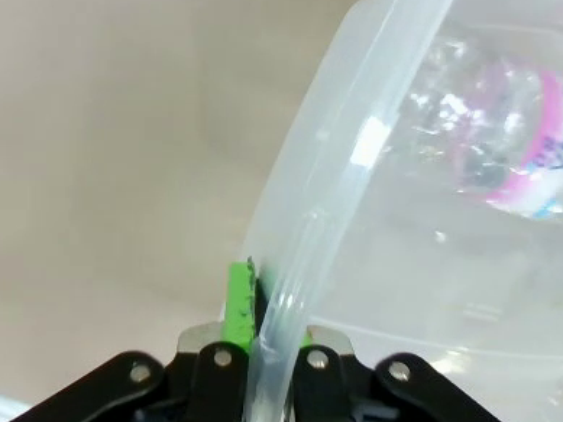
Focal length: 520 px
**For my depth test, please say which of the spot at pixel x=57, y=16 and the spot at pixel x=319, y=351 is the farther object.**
Of the pair the spot at pixel x=57, y=16 and the spot at pixel x=319, y=351, the one farther out is the spot at pixel x=57, y=16.

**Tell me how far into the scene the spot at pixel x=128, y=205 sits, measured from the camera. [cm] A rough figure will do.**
From where the picture was taken, the spot at pixel x=128, y=205 is about 28 cm away.

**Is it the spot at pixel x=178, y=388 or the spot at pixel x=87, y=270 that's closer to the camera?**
Comparing the spot at pixel x=178, y=388 and the spot at pixel x=87, y=270, the smaller distance from the camera belongs to the spot at pixel x=178, y=388.

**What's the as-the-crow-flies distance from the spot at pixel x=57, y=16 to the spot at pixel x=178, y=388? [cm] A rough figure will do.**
The vector from the spot at pixel x=57, y=16 to the spot at pixel x=178, y=388 has a length of 21 cm.

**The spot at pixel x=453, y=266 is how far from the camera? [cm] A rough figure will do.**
The distance between the lens and the spot at pixel x=453, y=266 is 32 cm.

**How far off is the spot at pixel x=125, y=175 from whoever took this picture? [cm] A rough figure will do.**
From the viewpoint of this photo, the spot at pixel x=125, y=175 is 27 cm away.

